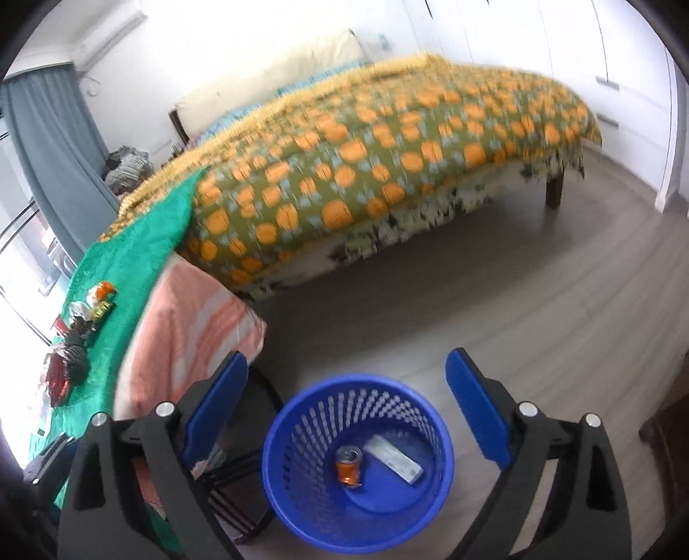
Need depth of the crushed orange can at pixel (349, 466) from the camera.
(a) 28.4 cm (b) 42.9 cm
(b) 42.9 cm
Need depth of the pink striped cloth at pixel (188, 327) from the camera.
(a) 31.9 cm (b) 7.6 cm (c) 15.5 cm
(a) 31.9 cm
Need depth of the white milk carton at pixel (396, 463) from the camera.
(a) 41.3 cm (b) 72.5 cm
(a) 41.3 cm
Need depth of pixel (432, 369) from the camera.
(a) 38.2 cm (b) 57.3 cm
(b) 57.3 cm
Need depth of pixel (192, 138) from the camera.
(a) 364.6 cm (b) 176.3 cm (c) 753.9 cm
(b) 176.3 cm
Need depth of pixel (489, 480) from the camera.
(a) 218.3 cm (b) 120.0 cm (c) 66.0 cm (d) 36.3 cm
(d) 36.3 cm
